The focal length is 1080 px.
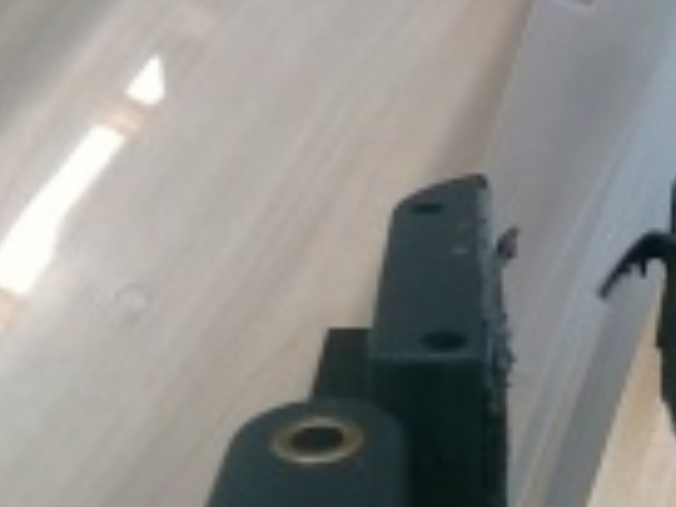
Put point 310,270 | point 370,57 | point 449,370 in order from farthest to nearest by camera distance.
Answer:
point 370,57 → point 310,270 → point 449,370

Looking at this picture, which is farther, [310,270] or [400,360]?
[310,270]

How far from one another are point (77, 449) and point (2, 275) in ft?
0.124

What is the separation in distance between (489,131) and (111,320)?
3.55 inches

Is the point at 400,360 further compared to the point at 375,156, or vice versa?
the point at 375,156

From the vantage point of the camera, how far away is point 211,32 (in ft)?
0.808

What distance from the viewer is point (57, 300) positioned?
0.685ft

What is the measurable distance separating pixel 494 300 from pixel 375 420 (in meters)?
0.020

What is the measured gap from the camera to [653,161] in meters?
0.106

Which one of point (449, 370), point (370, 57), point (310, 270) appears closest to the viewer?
point (449, 370)

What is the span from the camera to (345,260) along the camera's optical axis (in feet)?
0.715

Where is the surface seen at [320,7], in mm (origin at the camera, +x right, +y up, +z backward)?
(-3, 56, -253)

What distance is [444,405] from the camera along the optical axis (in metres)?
0.081

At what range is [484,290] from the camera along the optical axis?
0.299 feet

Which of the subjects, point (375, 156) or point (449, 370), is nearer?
point (449, 370)

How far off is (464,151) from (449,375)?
15.9 centimetres

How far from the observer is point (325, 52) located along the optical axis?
0.807 ft

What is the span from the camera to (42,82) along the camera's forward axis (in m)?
0.235

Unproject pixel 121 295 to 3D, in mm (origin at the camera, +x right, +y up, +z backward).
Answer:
(-39, -8, -211)

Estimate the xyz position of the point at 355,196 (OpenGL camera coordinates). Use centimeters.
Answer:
(0.4, 1.2, -22.6)

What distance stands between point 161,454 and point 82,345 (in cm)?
2.6

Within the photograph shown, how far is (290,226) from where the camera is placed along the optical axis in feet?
0.726
